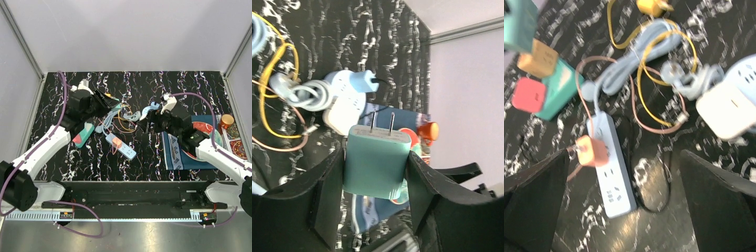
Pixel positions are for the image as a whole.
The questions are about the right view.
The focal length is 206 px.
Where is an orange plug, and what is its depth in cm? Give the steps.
Location: (591, 150)
Edge pixels: (590, 137), (593, 167)
Apparent size = √((593 - 590)² + (167 - 137)²) = 30 px
Real size ≈ 4.6 cm
Distance = focal length · real size / apparent size = 206 · 4.6 / 30 = 31.6 cm
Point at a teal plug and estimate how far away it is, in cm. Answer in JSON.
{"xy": [509, 23], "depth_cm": 15.1}
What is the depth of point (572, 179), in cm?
39.2
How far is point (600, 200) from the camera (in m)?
0.353
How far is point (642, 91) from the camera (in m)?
0.375
